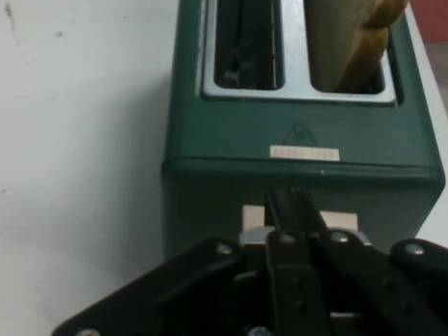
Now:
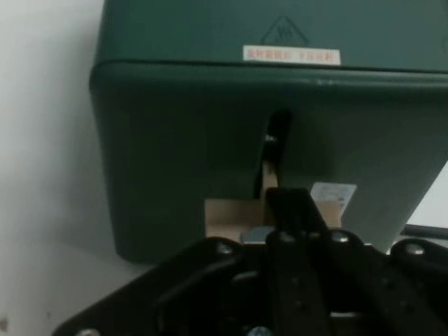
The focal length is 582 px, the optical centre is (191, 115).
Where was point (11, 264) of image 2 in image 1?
[81, 294]
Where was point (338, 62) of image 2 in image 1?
[337, 158]
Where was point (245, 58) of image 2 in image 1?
[272, 155]
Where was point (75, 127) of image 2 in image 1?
[128, 180]
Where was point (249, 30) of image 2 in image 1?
[274, 133]
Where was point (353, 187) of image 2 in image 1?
hidden
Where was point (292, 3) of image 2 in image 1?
[304, 111]
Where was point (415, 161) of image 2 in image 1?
[398, 225]
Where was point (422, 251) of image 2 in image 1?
on the gripper
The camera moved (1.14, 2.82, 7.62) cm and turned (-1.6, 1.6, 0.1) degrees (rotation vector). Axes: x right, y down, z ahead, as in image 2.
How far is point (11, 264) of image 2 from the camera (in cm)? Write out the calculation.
Same point in image 1: (81, 294)
Lens distortion: small
Corrected for the turn = (81, 294) rotated by (1.6, -1.6, -0.1) degrees = (65, 278)
Parallax in x = 65 - 11 = 54 px
Pixels from centre = 65 - 191 = -126 px
Depth = (focal length · move right - pixels from centre · move ahead) / parallax = (582 · 1.14 - (-126) · 7.62) / 54 = (663.48 - (-960.12)) / 54 = 1623.6 / 54 = 30.1 cm
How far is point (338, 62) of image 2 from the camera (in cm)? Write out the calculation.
Same point in image 1: (337, 158)
Lens distortion: small
Corrected for the turn = (337, 158) rotated by (1.6, -1.6, -0.1) degrees = (320, 141)
Parallax in y = 141 - 62 = 79 px
Pixels from centre = 141 - 115 = 26 px
Depth = (focal length · move down - pixels from centre · move ahead) / parallax = (582 · 2.82 - 26 · 7.62) / 79 = (1641.24 - 198.12) / 79 = 1443.12 / 79 = 18.3 cm
